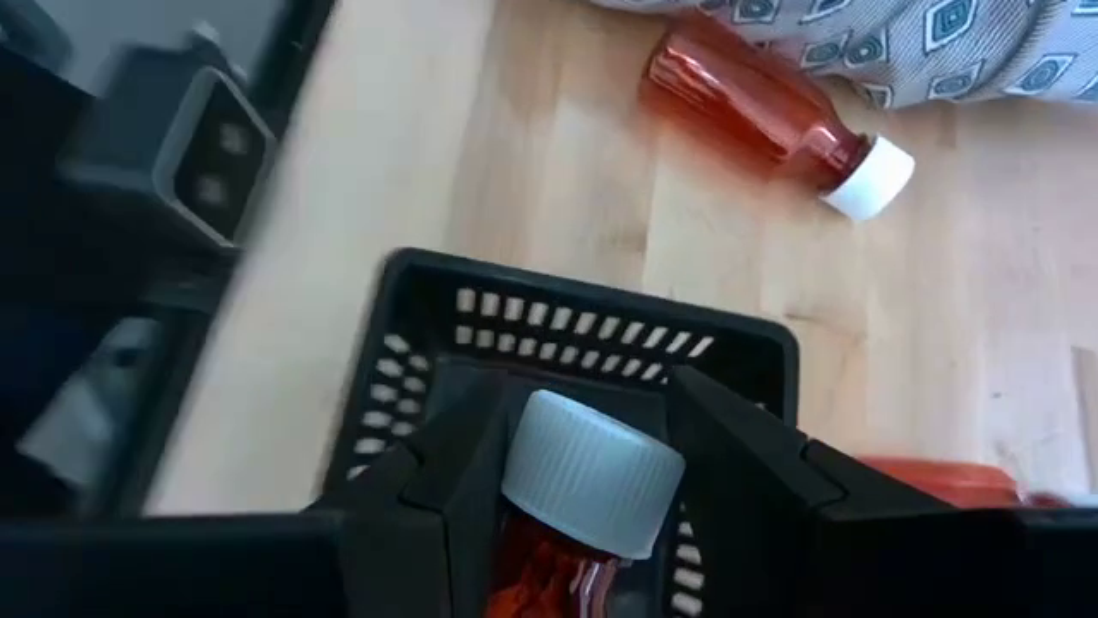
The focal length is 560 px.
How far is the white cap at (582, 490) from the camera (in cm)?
9.2
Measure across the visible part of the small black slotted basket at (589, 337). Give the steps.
Physical span ≈ 10.4 cm
Edges: (355, 371), (746, 316)
Span in the image = √((746 − 355)² + (371 − 316)²) = 395 px
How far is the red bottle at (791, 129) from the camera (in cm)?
21.1
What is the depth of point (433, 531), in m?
0.055
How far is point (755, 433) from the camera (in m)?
0.078
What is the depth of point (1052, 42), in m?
0.195
